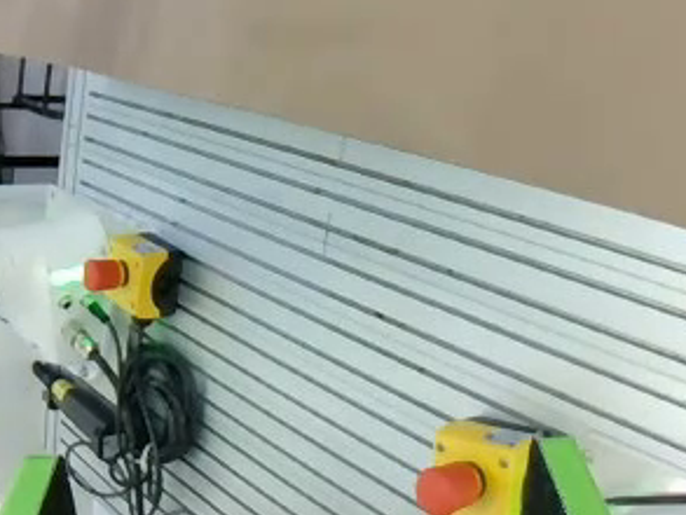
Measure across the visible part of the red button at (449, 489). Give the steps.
Actual span ≈ 4.8 cm
Edge pixels: (418, 494), (483, 485)
Span in pixels = √((483 − 418)² + (494 − 485)²) = 66 px
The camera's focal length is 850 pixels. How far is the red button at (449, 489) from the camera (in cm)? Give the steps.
Depth = focal length × actual span ÷ span in pixels = 850 × 4.8 ÷ 66 = 61.8 cm
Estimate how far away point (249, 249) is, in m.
0.877
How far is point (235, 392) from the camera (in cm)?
91.2
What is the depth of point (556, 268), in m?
0.620
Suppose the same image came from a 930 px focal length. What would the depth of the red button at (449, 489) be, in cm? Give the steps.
Depth = focal length × actual span ÷ span in pixels = 930 × 4.8 ÷ 66 = 67.6 cm
